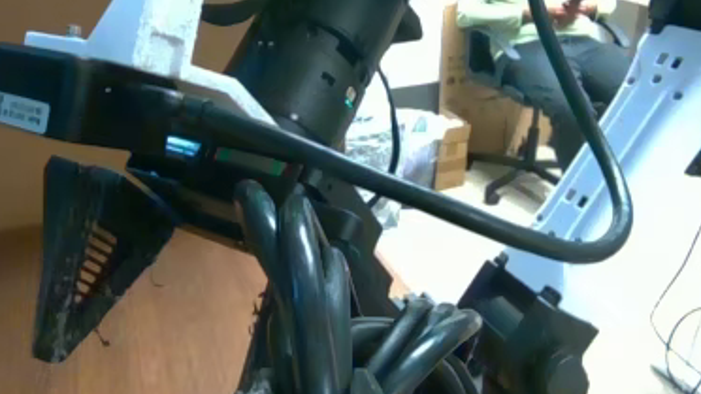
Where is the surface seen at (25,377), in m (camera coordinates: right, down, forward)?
(-0.312, 0.174, 0.574)

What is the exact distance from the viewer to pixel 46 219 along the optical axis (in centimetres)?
23.6

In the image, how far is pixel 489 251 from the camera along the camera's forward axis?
7.523 feet

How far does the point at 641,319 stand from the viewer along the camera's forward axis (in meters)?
1.96

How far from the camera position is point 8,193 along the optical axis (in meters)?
0.80

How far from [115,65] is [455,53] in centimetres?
270.7

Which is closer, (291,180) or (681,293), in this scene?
(291,180)

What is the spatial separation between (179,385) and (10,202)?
42.0cm

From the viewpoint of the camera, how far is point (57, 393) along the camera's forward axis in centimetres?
55.7

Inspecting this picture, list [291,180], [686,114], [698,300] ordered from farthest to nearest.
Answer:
1. [698,300]
2. [686,114]
3. [291,180]

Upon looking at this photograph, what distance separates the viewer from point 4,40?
72.5cm

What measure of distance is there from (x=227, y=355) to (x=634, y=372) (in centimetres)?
151.1

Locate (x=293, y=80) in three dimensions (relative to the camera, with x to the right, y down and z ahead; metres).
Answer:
(-0.022, -0.044, 0.229)

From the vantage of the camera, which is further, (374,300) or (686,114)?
(686,114)

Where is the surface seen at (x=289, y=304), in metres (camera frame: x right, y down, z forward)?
(-0.009, 0.016, 0.092)

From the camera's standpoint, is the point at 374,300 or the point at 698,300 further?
the point at 698,300

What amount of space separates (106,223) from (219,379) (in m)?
0.37

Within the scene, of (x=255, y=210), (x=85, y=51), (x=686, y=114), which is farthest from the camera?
(x=686, y=114)

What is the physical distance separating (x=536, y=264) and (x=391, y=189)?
0.27 metres

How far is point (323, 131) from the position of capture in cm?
23.3

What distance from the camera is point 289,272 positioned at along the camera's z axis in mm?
95

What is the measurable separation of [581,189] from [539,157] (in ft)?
8.44

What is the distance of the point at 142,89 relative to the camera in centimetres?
16.7
